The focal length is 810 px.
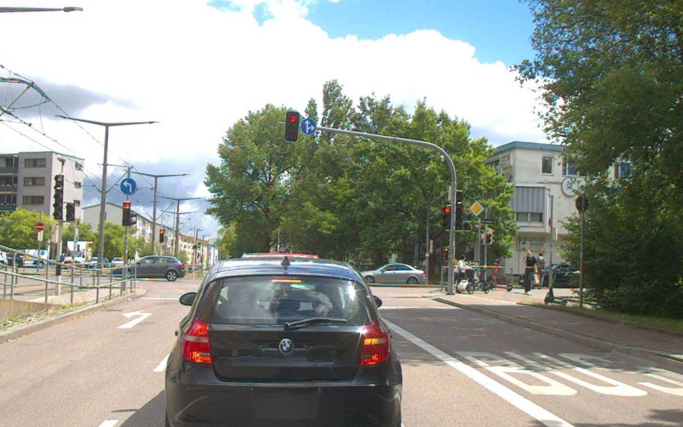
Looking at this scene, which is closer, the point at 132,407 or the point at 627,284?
the point at 132,407

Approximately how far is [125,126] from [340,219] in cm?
2013

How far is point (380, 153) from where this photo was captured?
57.7 m

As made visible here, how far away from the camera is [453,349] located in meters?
12.9

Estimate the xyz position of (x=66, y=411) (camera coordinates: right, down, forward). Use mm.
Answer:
(-2540, 1739, 7264)

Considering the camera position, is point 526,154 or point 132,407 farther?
point 526,154

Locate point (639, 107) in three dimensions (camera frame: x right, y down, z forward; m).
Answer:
(5.33, -1.79, 14.79)

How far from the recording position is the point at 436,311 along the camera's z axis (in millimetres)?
21506

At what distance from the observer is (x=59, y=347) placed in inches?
470

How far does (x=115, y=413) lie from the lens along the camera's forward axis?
23.5ft

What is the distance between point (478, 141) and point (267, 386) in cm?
5532

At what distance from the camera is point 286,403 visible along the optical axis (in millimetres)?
5198

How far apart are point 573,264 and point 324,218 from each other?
42255 millimetres

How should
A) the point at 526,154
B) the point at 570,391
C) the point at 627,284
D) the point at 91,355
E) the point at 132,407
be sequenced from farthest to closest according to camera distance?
the point at 526,154
the point at 627,284
the point at 91,355
the point at 570,391
the point at 132,407

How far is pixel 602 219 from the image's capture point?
22.8m

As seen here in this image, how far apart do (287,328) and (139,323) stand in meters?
11.9

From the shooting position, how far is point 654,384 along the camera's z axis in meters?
9.82

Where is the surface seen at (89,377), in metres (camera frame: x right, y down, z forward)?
(-2.95, 1.83, 9.24)

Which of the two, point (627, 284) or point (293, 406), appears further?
point (627, 284)

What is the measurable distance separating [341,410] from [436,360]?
6.53 m

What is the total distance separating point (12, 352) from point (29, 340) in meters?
1.58

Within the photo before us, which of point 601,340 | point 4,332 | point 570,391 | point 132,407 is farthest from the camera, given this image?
point 601,340

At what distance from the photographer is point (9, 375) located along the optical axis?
9235mm
